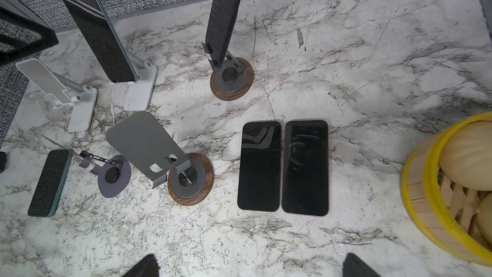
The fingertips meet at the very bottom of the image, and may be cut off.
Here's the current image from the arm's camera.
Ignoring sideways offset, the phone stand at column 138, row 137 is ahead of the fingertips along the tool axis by 18.0 cm.
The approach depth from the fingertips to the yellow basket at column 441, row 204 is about 10.4 cm.
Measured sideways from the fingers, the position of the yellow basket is 21.0 cm right.
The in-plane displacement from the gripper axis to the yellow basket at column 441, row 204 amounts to 21.0 cm right and 4.5 cm down.
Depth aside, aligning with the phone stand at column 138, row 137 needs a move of 15.4 cm left and 0.0 cm up.
